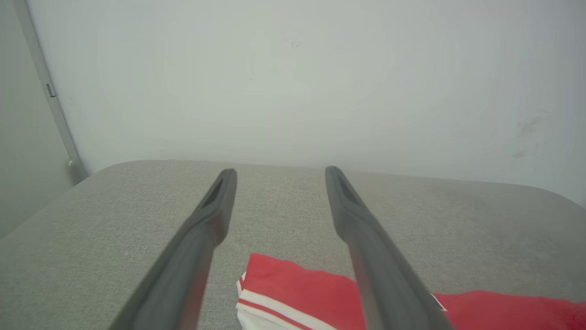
> How far does the spot at (237, 39) lie from the point of view of this shot? Give it in metres. No need to be exact.
0.56 meters
> How far does the spot at (378, 117) lie from the point of view of this shot? Give it in metres. No need to be exact.
0.64 meters
> How far does the spot at (436, 164) lie from the point of view of this shot? Give it in metres. No need to be exact.
0.71 meters
> How far does the spot at (272, 142) lie from the point of view of this shot? Give it in metres. No need to be exact.
0.68 meters
> How far does the spot at (513, 144) lie from the point of view of this shot? Give it in metres. No need to be exact.
0.68 meters
